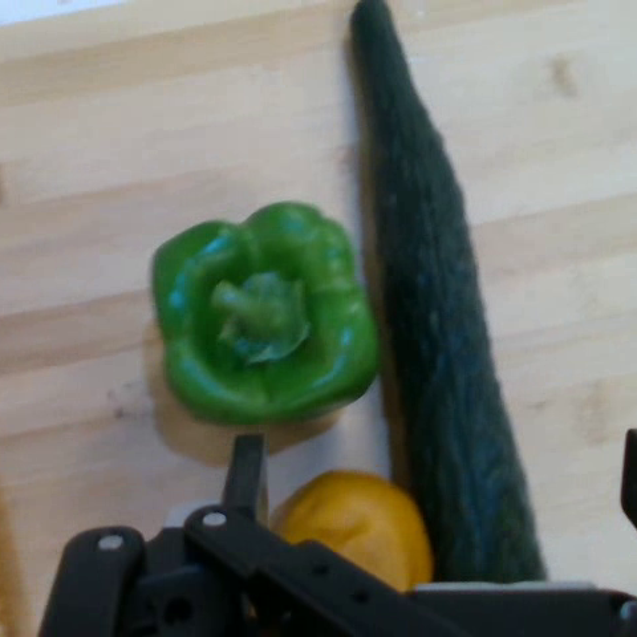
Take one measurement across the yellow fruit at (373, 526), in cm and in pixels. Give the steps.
Actual span ≈ 4.8 cm
Edge pixels: (296, 492), (430, 552)
Span in the image = sqrt((430 - 296)^2 + (552 - 492)^2) = 147 px
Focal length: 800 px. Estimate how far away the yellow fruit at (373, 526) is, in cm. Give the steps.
Distance from the camera = focal length * actual span / span in the image = 800 * 4.8 / 147 = 26.1 cm
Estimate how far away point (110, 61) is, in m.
0.367
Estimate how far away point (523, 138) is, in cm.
35.1
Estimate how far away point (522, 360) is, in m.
0.320
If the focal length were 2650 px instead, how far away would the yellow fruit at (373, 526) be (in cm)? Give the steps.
Distance from the camera = focal length * actual span / span in the image = 2650 * 4.8 / 147 = 86.5 cm
